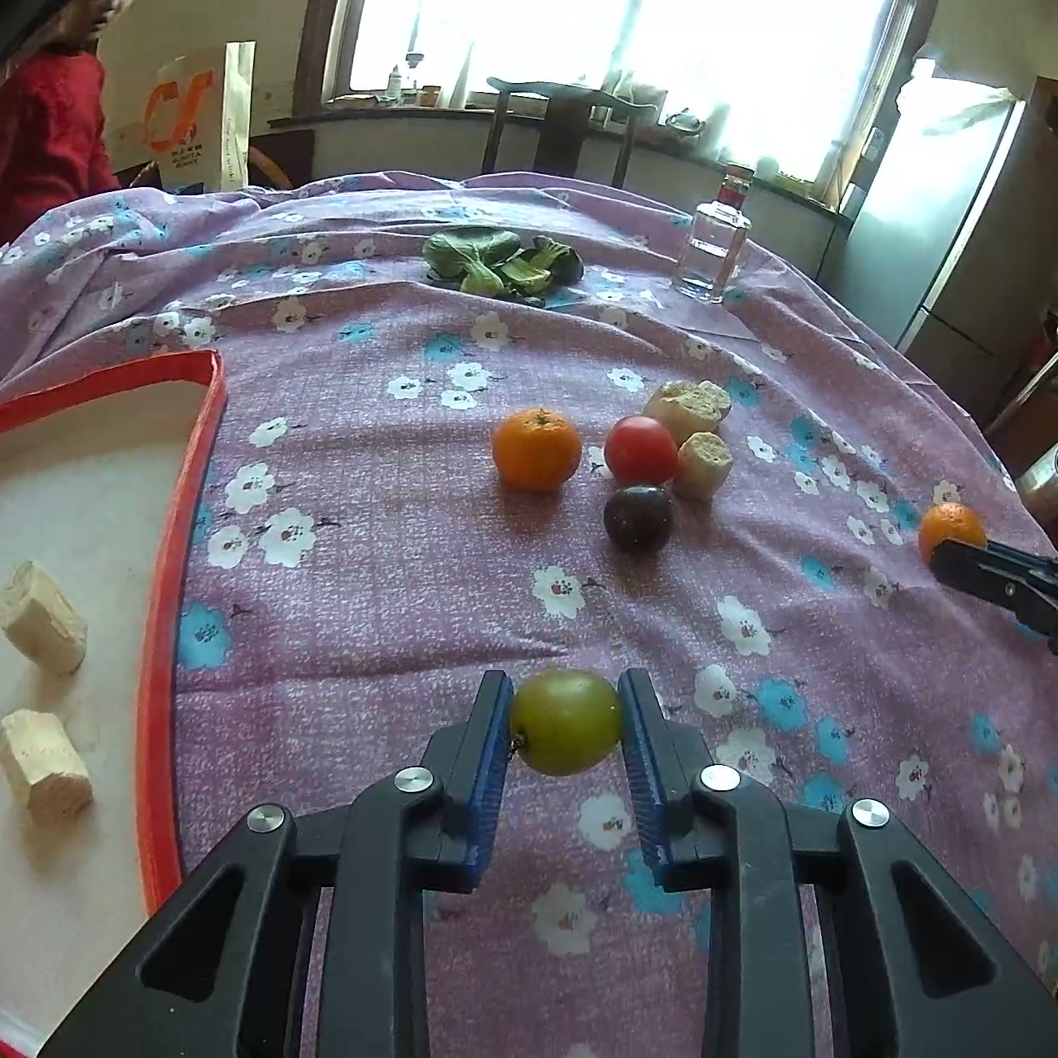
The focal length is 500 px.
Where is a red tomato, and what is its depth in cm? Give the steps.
Location: (640, 453)
Edge pixels: (604, 450), (677, 450)
Apparent size = 677 - 604 = 73 px
True size ≈ 3.2 cm
Depth = focal length × true size / apparent size = 500 × 3.2 / 73 = 21.9 cm
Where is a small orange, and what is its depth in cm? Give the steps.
Location: (537, 449)
Edge pixels: (491, 450), (582, 450)
Apparent size = 582 - 491 = 91 px
True size ≈ 3.6 cm
Depth = focal length × true size / apparent size = 500 × 3.6 / 91 = 19.8 cm
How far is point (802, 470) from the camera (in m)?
0.270
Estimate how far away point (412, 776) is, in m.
0.079
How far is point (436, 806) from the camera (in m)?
0.076
